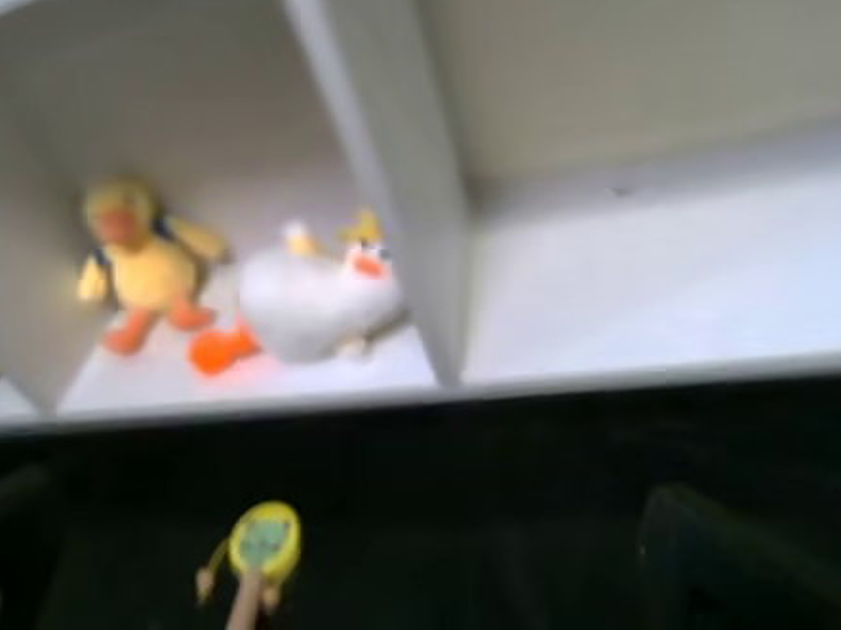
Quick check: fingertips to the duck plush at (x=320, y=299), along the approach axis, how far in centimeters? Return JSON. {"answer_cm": 26.8}
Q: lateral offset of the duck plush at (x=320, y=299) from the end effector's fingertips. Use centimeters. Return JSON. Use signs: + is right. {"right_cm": -2.8}
